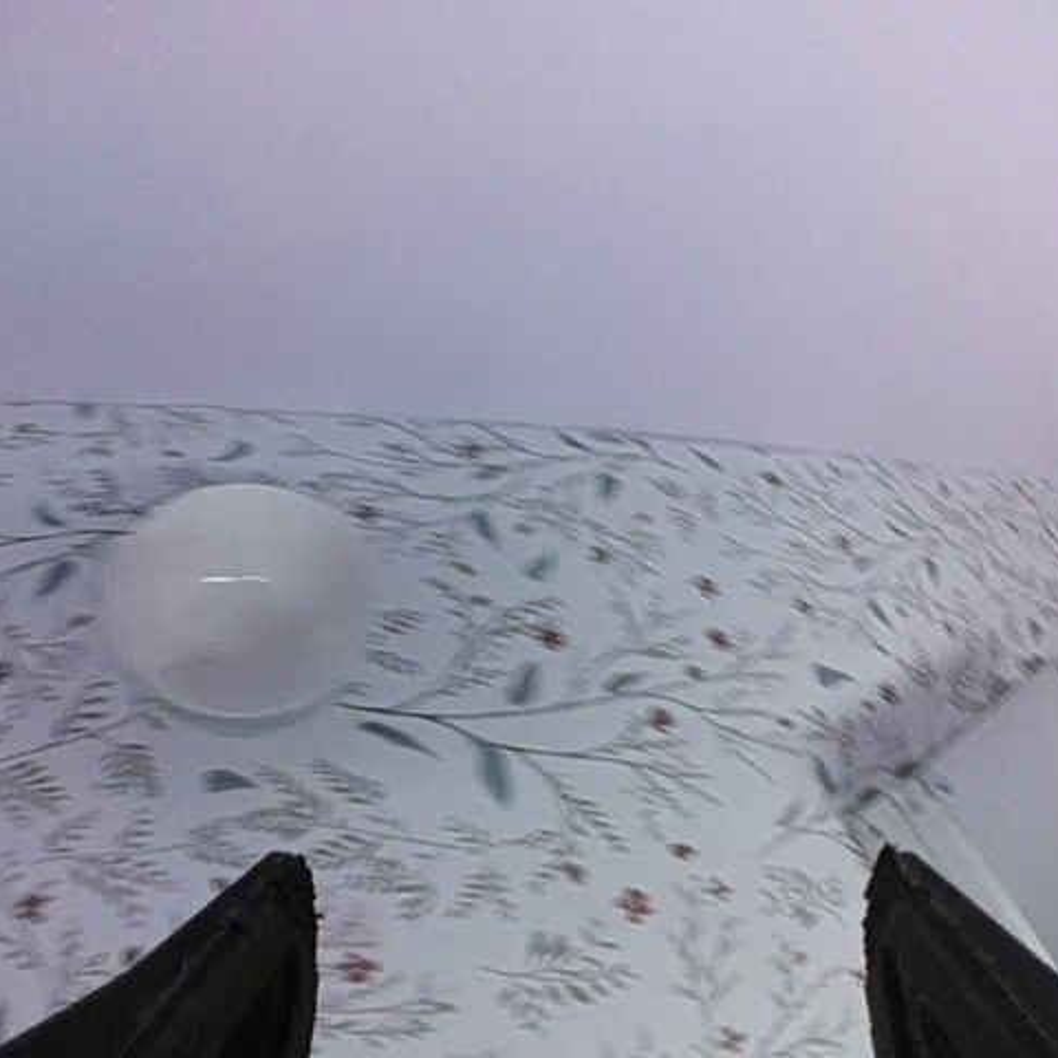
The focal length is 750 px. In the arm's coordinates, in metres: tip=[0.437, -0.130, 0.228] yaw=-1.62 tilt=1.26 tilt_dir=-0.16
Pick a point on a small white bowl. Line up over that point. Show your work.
Small white bowl: pixel (234, 594)
Where the gripper would land: (400, 1033)
Offset right in the image: about -0.108 m
Offset up in the image: about 0.173 m
Image right, in the arm's axes = (cos(yaw), sin(yaw)) = (cos(-1.62), sin(-1.62)) = (-0.049, -0.999)
Image up, in the arm's axes = (-sin(yaw), cos(yaw)) = (0.999, -0.049)
Move = offset right * image right + offset up * image up = -0.108 * (-0.049, -0.999) + 0.173 * (0.999, -0.049) = (0.178, 0.099) m
New position = tip + move = (0.437, -0.130) + (0.178, 0.099) = (0.615, -0.031) m
Length of the move = sqrt(0.178^2 + 0.099^2) = 0.204 m
Already lined up (within 0.02 m)? 0.204 >= 0.02, so no
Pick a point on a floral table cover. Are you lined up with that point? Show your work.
Floral table cover: pixel (646, 651)
Where the gripper would land: (400, 1033)
Offset right in the image: about 0.110 m
Offset up in the image: about 0.217 m
Image right, in the arm's axes = (cos(yaw), sin(yaw)) = (cos(-1.62), sin(-1.62)) = (-0.049, -0.999)
Image up, in the arm's axes = (-sin(yaw), cos(yaw)) = (0.999, -0.049)
Move = offset right * image right + offset up * image up = 0.110 * (-0.049, -0.999) + 0.217 * (0.999, -0.049) = (0.211, -0.121) m
New position = tip + move = (0.437, -0.130) + (0.211, -0.121) = (0.648, -0.251) m
Length of the move = sqrt(0.211^2 + (-0.121)^2) = 0.243 m
Lined up (within 0.02 m)? 0.243 >= 0.02, so no
